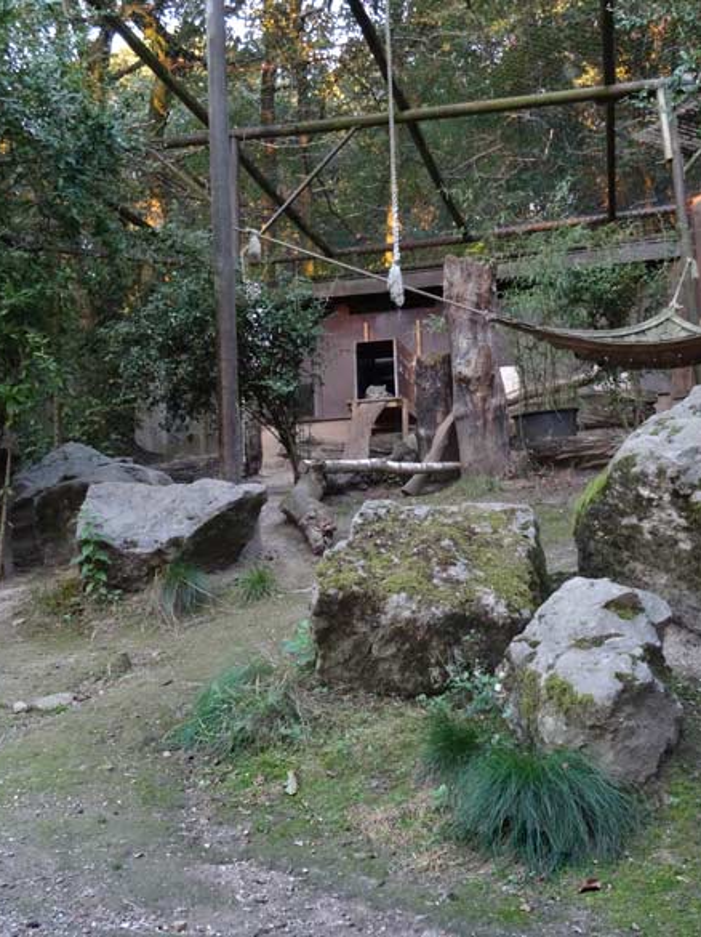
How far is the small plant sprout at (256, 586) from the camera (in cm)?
531.2
